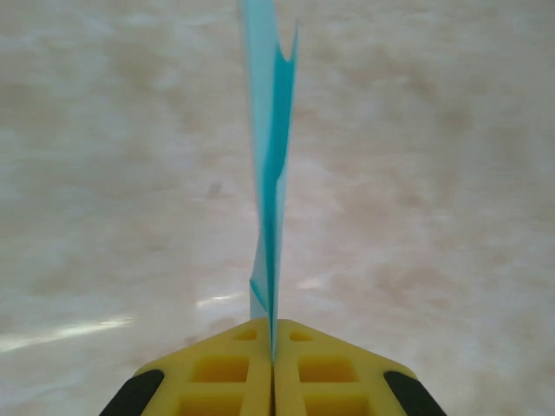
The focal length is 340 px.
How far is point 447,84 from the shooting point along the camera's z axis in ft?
1.22

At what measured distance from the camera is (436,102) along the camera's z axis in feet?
1.19

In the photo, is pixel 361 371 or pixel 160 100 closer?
pixel 361 371

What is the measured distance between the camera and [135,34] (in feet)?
0.88

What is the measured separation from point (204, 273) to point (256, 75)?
0.17 meters

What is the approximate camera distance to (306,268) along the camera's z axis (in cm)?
27.4

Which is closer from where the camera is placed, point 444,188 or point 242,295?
point 242,295

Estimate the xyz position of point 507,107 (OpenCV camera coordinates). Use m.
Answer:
(0.278, -0.122, 0.398)

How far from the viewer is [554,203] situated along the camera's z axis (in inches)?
15.22

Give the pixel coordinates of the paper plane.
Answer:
(270, 165)

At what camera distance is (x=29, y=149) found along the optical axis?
22.7cm

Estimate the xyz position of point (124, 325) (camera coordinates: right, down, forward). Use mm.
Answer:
(-97, 76, 224)

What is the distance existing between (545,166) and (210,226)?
1.309 ft

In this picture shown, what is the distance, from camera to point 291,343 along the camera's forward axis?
0.243 feet

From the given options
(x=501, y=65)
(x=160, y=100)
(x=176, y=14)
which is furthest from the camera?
(x=501, y=65)

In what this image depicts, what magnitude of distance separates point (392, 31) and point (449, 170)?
16.1cm

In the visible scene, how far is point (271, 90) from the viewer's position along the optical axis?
299 mm

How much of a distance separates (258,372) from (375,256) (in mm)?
250
